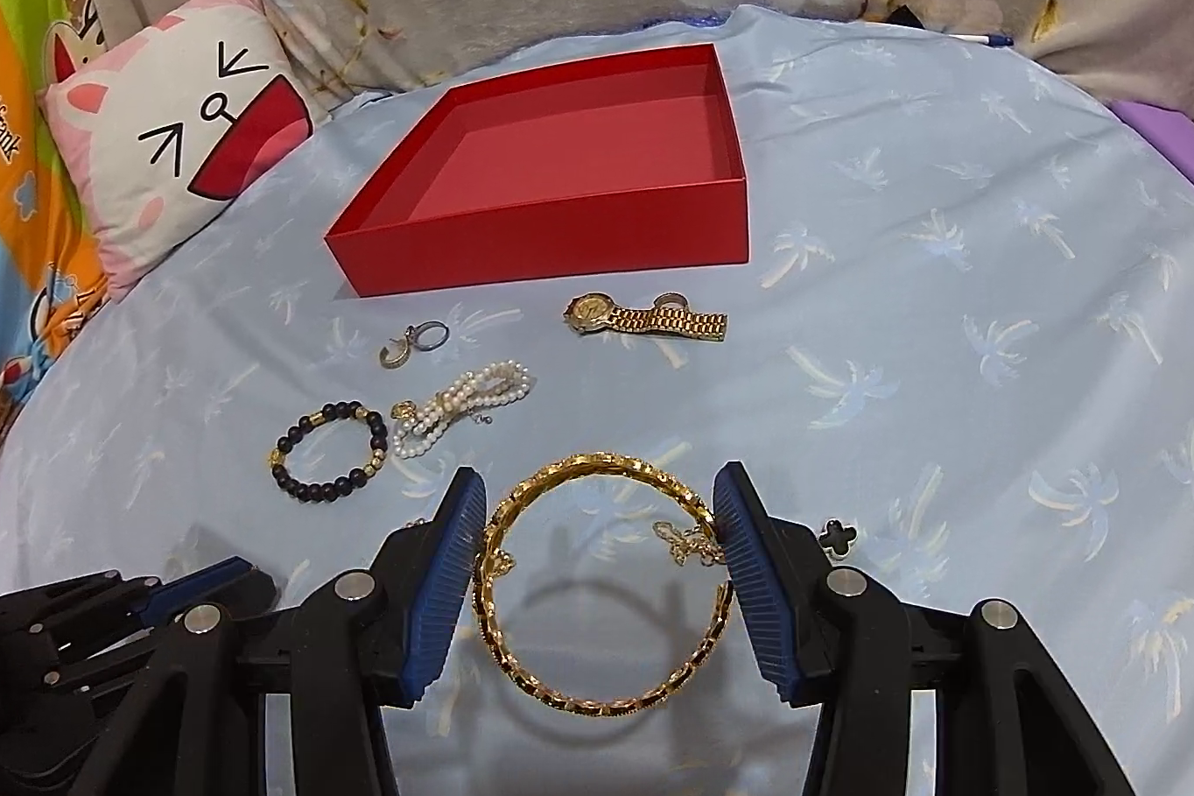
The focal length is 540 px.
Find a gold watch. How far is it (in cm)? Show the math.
Location: (642, 319)
Opposite edges: (566, 310), (726, 319)
Size in the image = √((726 - 566)² + (319 - 310)²) = 160 px
Actual size ≈ 7.8 cm
Distance from the camera = focal length · actual size / size in the image = 540 · 7.8 / 160 = 26.3 cm
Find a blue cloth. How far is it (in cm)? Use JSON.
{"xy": [993, 389], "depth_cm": 18.7}
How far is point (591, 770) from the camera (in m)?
0.13
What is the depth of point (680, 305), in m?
0.26
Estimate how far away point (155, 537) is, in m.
0.22
